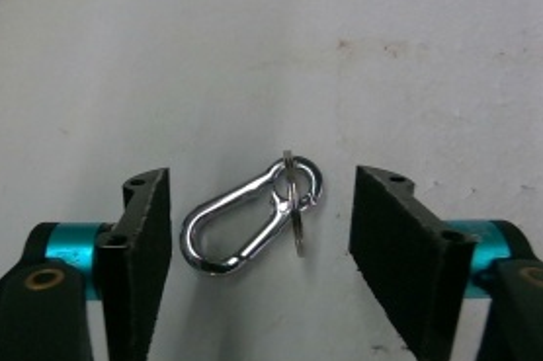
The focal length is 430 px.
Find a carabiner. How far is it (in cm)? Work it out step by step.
Location: (211, 209)
Opposite edges: (184, 257), (321, 178)
Span in the image = sqrt((321 - 184)^2 + (257 - 178)^2) = 158 px
Physical span ≈ 4.9 cm
Distance = focal length * physical span / span in the image = 430 * 4.9 / 158 = 13.3 cm
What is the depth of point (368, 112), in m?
0.141
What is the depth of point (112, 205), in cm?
14.1
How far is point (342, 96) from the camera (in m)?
0.144
